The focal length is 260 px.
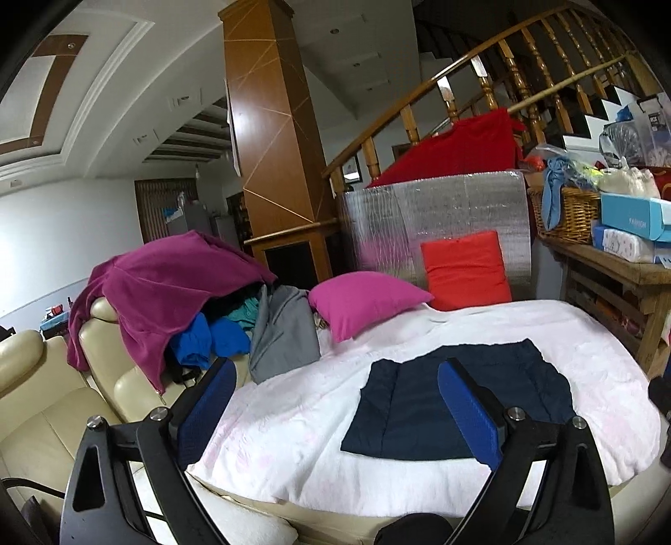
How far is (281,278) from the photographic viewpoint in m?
1.360

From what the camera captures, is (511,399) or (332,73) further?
(332,73)

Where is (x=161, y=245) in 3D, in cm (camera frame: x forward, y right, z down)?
(75.2, -61.6, -14.7)

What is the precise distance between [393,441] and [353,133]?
485.4 cm

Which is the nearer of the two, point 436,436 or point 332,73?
point 436,436

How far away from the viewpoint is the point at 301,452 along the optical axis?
0.480 meters

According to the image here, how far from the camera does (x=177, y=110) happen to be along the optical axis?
2103 millimetres

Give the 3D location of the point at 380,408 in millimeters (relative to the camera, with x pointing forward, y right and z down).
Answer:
(495, 95, 256)

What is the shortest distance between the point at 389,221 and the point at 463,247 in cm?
40.4

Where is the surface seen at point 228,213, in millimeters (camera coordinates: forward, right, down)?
(5248, -2396, -1664)

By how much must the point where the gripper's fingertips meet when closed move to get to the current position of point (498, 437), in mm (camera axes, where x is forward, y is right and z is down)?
(-69, 54, 15)

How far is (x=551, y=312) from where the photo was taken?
730 mm

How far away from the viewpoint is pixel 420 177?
1.161 metres

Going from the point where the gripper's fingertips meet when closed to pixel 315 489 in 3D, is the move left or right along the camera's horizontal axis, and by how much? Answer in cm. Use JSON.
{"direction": "left", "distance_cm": 3.8}

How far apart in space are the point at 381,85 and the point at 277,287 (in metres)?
3.960

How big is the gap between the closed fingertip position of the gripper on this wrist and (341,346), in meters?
0.834

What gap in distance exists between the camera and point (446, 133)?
1.048 m

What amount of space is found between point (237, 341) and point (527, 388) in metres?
0.864

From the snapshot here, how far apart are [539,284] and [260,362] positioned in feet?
4.771

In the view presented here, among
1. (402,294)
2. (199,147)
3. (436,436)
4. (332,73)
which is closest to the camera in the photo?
(436,436)

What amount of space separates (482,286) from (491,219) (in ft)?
1.203

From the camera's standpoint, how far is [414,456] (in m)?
0.389

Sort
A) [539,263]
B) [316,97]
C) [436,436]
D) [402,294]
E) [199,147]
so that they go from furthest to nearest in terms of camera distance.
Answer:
[199,147] > [316,97] > [539,263] > [402,294] > [436,436]

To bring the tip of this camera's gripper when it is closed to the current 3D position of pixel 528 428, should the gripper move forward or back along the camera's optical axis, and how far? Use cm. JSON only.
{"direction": "back", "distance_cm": 7.2}

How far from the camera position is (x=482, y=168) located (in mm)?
1032

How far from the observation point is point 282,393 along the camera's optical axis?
0.728 metres

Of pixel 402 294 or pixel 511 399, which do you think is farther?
pixel 402 294
